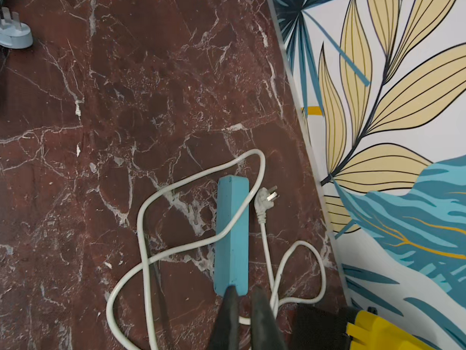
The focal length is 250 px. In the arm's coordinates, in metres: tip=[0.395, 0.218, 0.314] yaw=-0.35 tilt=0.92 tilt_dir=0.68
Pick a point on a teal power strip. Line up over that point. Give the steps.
Teal power strip: pixel (232, 248)
Where the gripper would land: (116, 251)
Error right in the image: about 0.141 m
Error up in the image: about 0.004 m
Image right, in the arm's axes = (cos(yaw), sin(yaw)) = (cos(-0.35), sin(-0.35)) = (0.939, -0.343)
Image up, in the arm's axes = (-sin(yaw), cos(yaw)) = (0.343, 0.939)
Move = error right * image right + error up * image up = 0.141 * (0.939, -0.343) + 0.004 * (0.343, 0.939) = (0.134, -0.045) m
Goal = tip + move = (0.395, 0.218) + (0.134, -0.045) = (0.529, 0.173) m
Distance to move = sqrt(0.134^2 + (-0.045)^2) = 0.141 m
Lined up before the move (within 0.02 m)? 0.141 >= 0.02, so no
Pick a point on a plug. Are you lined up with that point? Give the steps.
Plug: pixel (265, 197)
Where the gripper would land: (116, 251)
Error right in the image: about 0.216 m
Error up in the image: about 0.077 m
Image right, in the arm's axes = (cos(yaw), sin(yaw)) = (cos(-0.35), sin(-0.35)) = (0.939, -0.343)
Image up, in the arm's axes = (-sin(yaw), cos(yaw)) = (0.343, 0.939)
Move = error right * image right + error up * image up = 0.216 * (0.939, -0.343) + 0.077 * (0.343, 0.939) = (0.229, -0.002) m
Goal = tip + move = (0.395, 0.218) + (0.229, -0.002) = (0.624, 0.216) m
Distance to move = sqrt(0.229^2 + (-0.002)^2) = 0.229 m
Lined up (within 0.02 m)? 0.229 >= 0.02, so no
